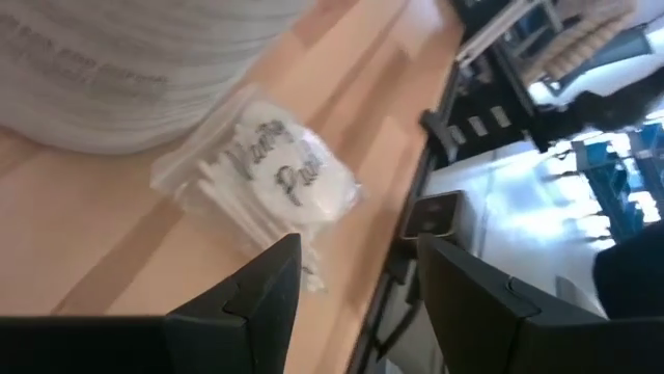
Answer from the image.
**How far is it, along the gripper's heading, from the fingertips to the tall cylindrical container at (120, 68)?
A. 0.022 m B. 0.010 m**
B. 0.010 m

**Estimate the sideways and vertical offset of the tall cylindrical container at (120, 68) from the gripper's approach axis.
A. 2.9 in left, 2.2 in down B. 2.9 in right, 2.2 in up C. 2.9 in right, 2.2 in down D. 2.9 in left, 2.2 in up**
D. 2.9 in left, 2.2 in up

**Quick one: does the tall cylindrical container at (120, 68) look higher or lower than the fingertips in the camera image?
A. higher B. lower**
A. higher

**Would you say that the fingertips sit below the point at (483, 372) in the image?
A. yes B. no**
B. no

